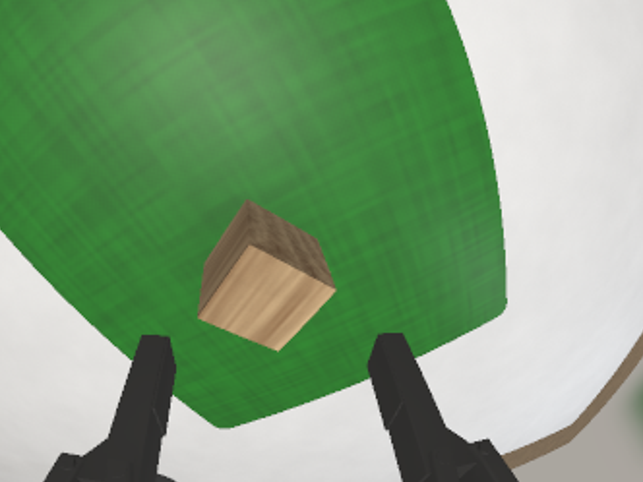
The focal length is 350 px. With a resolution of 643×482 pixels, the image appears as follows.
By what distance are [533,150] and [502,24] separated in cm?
7.0

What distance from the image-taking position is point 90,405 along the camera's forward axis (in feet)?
0.682

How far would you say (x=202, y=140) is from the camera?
13.6cm

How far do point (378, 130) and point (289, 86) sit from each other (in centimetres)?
4.3

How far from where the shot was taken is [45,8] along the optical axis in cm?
8.9

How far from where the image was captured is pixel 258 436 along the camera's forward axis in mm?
260

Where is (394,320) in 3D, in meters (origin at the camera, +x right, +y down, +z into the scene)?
(0.046, 0.048, 0.213)

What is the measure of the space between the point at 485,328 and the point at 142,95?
258 millimetres

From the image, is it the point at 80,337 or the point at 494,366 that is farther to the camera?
the point at 494,366

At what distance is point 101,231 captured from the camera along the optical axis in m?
0.145

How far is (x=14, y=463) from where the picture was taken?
25.1cm

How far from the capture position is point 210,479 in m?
0.299

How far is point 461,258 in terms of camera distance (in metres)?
0.198

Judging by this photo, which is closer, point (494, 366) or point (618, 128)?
point (618, 128)

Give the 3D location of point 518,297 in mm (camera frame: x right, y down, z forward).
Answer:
(146, 37, 230)

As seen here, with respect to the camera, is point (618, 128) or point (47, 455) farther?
point (47, 455)

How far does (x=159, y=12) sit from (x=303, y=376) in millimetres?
222
